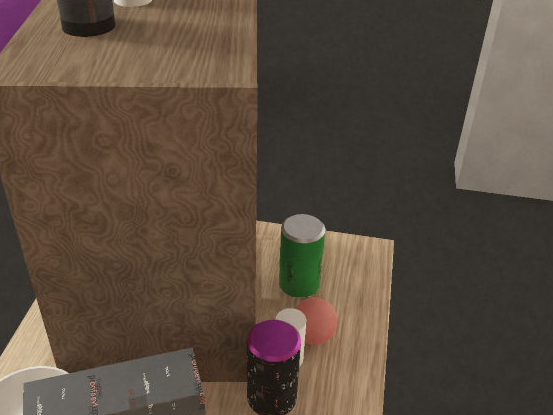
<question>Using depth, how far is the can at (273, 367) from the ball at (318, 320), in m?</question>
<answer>0.145</answer>
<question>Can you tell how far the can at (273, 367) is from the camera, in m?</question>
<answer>0.748</answer>
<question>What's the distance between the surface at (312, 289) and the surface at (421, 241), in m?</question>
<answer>1.659</answer>
